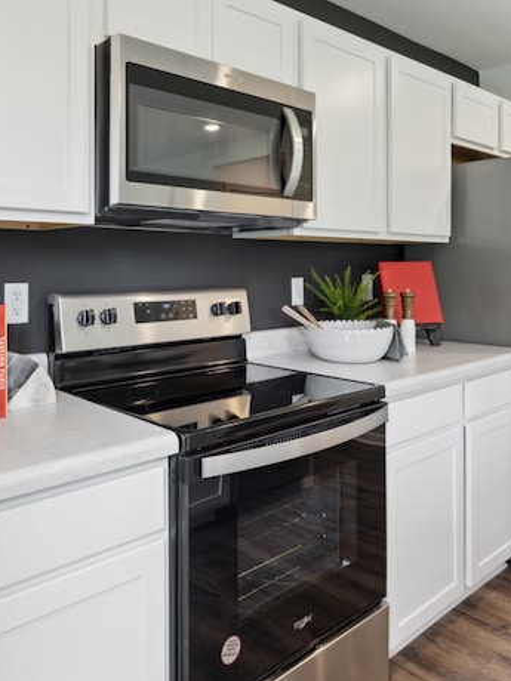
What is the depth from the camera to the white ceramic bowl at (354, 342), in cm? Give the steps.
Opposite edges: (304, 338), (394, 336)
Real span parallel to the image plane ≈ 32.1 cm
Span in pixels = √((394 - 304)² + (338 - 336)²) = 90 px
Focal length ≈ 630 px
Depth = focal length × real span / span in pixels = 630 × 32.1 / 90 = 224.7 cm
